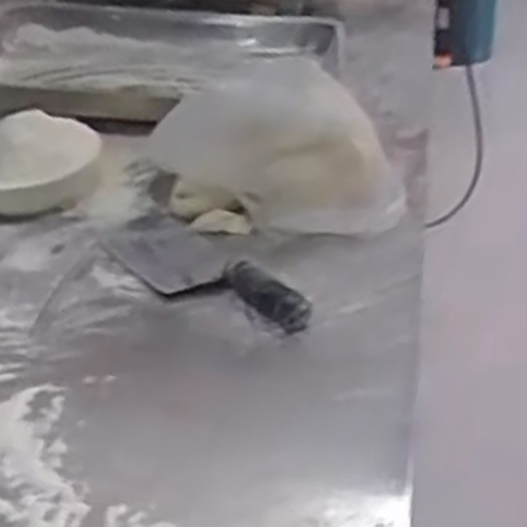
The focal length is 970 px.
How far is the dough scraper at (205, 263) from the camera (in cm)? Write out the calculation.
Endpoints: (102, 231), (309, 318)
Real size ~ 18.9 cm
Size in the image = sqrt((309 - 102)**2 + (318 - 231)**2) = 225 px
Distance from the camera = focal length * real size / size in the image = 970 * 18.9 / 225 = 81.5 cm
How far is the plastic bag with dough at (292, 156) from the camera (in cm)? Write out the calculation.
Endpoints: (149, 151), (384, 151)
Real size ~ 20.8 cm
Size in the image = 384 - 149 = 235 px
Distance from the camera = focal length * real size / size in the image = 970 * 20.8 / 235 = 85.9 cm
